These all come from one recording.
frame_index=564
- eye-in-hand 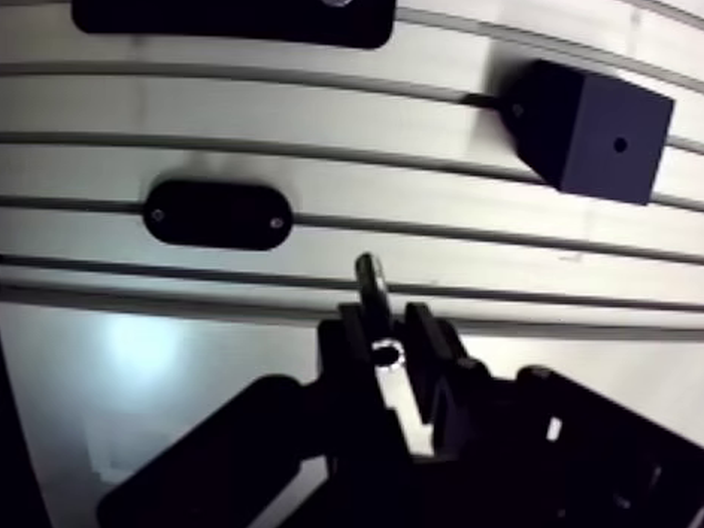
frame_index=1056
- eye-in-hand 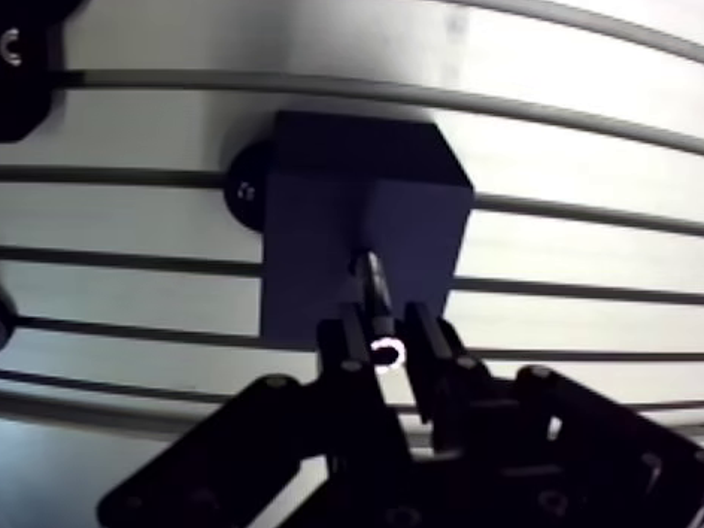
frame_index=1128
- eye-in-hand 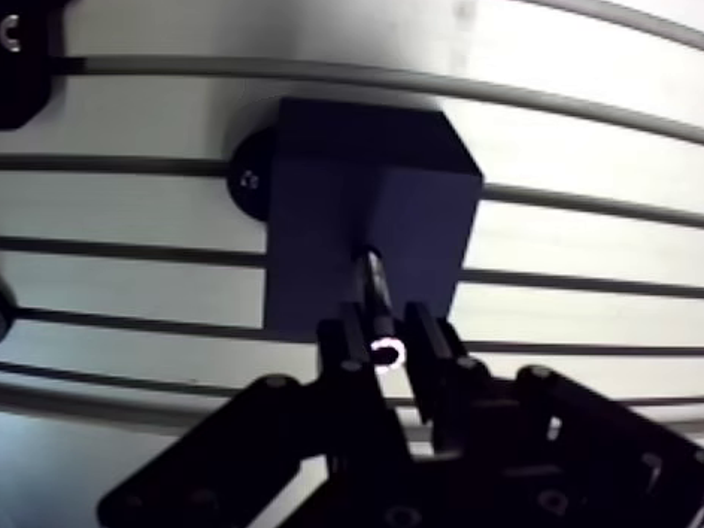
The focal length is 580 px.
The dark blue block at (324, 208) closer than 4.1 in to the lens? nope
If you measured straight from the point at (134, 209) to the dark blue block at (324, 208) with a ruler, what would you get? 4.8 in
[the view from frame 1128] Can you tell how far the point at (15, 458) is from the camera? 14.3 in
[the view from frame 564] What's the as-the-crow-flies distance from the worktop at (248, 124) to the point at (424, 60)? 4.9 in
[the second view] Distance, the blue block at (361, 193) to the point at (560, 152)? 5.0 in
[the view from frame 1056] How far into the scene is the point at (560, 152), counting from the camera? 10.7 in
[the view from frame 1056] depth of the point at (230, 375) 13.3 in
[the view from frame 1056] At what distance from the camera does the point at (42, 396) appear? 13.5 in
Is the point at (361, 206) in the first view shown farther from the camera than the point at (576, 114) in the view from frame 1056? yep
